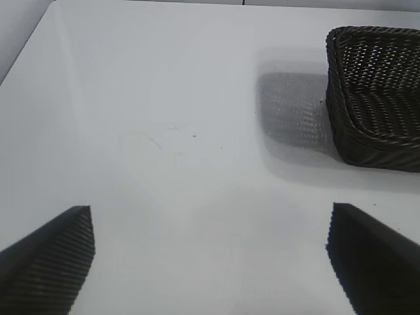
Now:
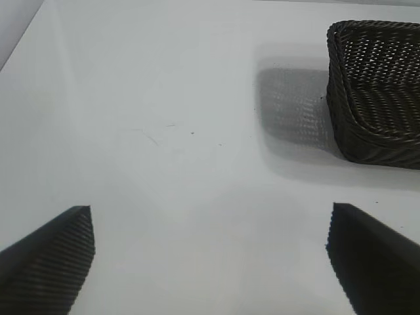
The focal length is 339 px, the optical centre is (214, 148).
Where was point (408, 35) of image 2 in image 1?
[406, 41]
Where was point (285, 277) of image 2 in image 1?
[285, 277]
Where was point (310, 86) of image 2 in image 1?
[309, 91]
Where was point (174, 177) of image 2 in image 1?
[176, 179]
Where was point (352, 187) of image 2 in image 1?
[350, 189]
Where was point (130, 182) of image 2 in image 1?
[133, 184]
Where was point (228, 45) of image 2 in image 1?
[229, 50]
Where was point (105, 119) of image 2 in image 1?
[109, 122]
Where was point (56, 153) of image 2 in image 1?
[61, 156]
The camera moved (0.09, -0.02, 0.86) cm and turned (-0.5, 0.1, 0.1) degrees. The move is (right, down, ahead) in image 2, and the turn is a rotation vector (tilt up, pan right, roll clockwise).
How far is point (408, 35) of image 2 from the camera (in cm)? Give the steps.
In image 1: (406, 41)
Lens distortion: small
Without the rotation = (406, 41) rotated by (0.5, -0.1, -0.1) degrees = (406, 38)
Shift in y = 38 - 35 = 3 px, too small to triangulate
Depth ≈ 46.1 cm
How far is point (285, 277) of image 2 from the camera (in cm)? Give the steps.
In image 1: (285, 277)
Lens distortion: small
Without the rotation = (285, 277) rotated by (0.5, -0.1, -0.1) degrees = (284, 273)
Shift in y = 273 - 277 = -4 px, too small to triangulate
Depth ≈ 35.1 cm
